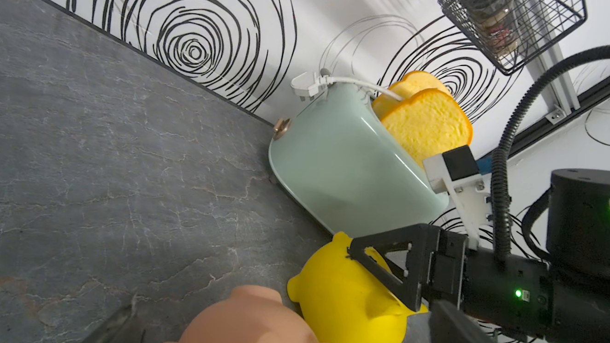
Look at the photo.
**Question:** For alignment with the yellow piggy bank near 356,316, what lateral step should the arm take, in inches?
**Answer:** 2.6 inches right

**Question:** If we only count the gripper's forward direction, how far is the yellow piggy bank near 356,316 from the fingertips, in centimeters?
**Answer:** Around 12.1 centimeters

